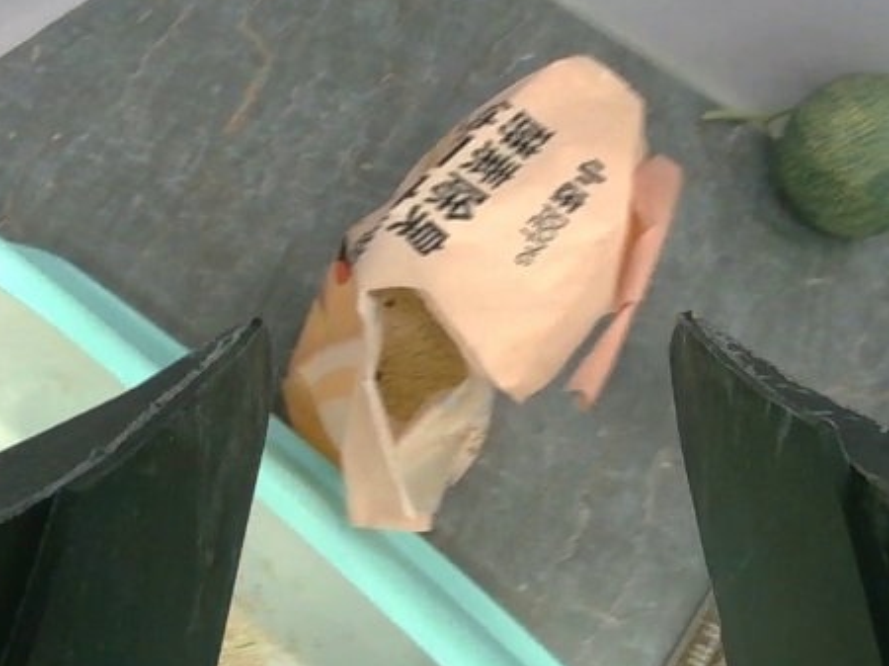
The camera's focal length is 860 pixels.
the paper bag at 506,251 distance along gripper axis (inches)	6.4
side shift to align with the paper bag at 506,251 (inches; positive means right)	0.5
